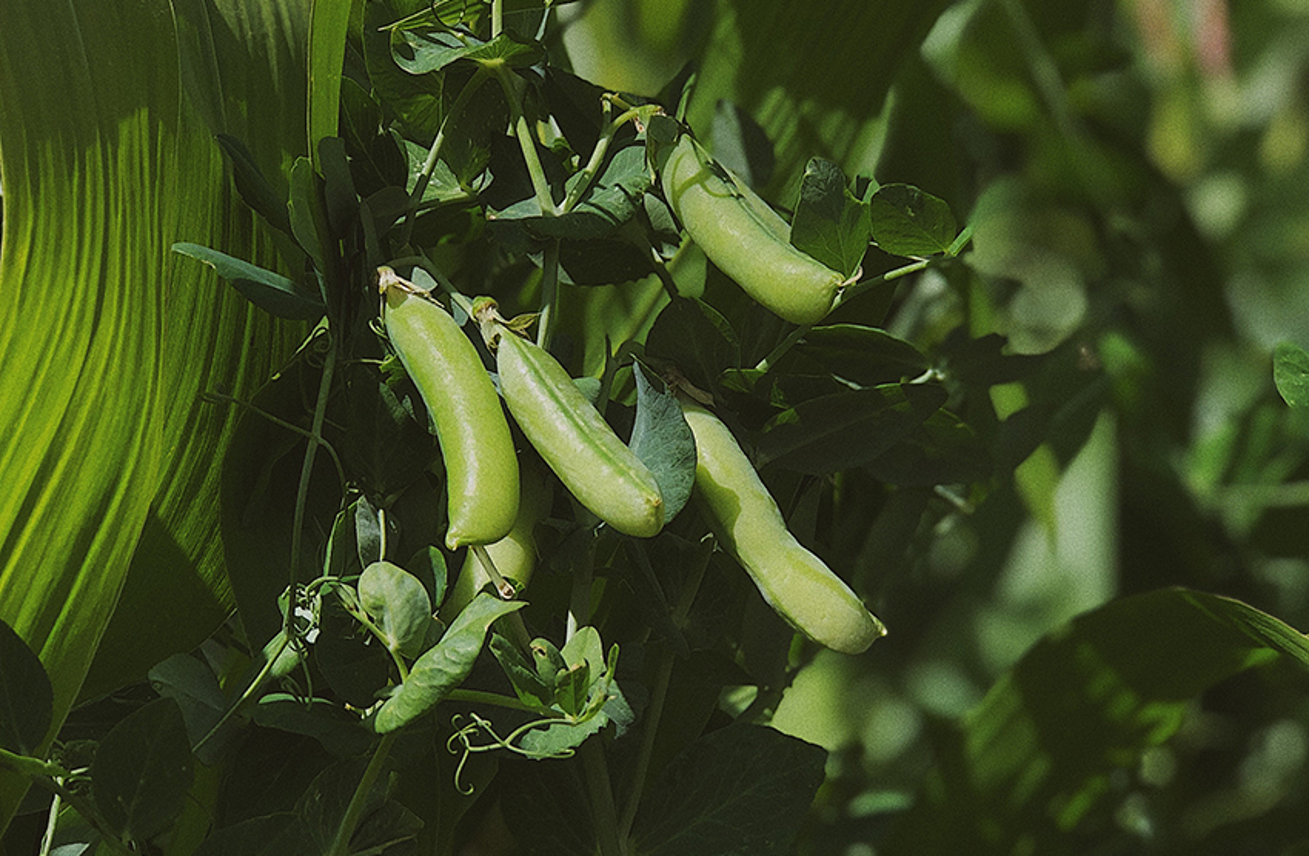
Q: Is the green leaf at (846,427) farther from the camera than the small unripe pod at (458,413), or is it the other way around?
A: The green leaf.
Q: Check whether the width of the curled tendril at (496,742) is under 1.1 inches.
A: Yes.
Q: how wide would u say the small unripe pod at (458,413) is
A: 0.6 inches.
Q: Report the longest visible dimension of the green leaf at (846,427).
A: 2.0 inches.
